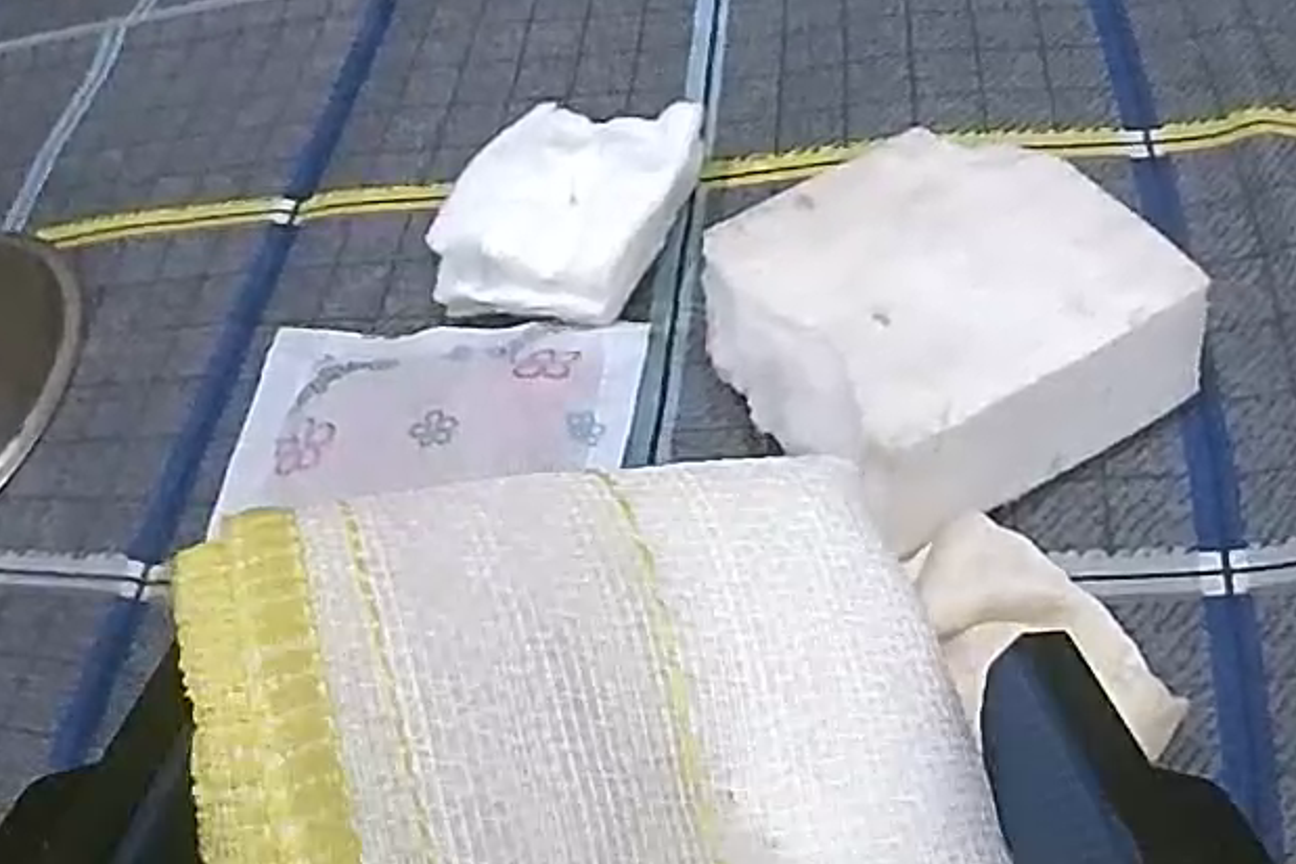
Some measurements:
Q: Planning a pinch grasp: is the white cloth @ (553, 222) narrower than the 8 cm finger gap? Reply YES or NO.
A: YES
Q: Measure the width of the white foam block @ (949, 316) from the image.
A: Around 7.6 cm, I'd say.
